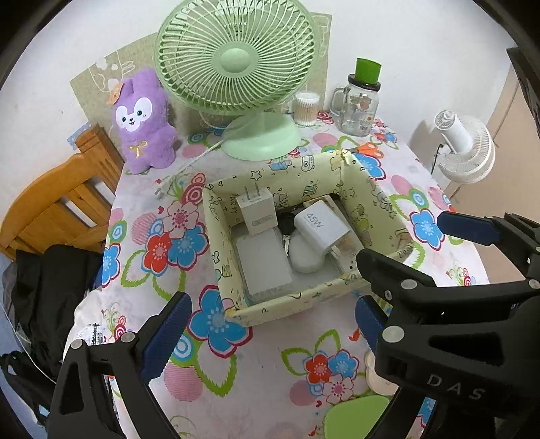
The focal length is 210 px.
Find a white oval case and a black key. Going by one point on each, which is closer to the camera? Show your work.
White oval case: pixel (305, 258), depth ≈ 25.5 cm
Black key: pixel (287, 223), depth ≈ 30.0 cm
Comparison: 25.5 < 30.0
Closer: white oval case
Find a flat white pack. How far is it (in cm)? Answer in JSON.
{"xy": [263, 260], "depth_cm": 24.2}
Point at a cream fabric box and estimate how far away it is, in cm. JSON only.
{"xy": [297, 301], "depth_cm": 16.2}
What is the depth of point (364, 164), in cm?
37.1
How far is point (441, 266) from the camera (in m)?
0.260
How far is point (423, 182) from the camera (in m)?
0.348
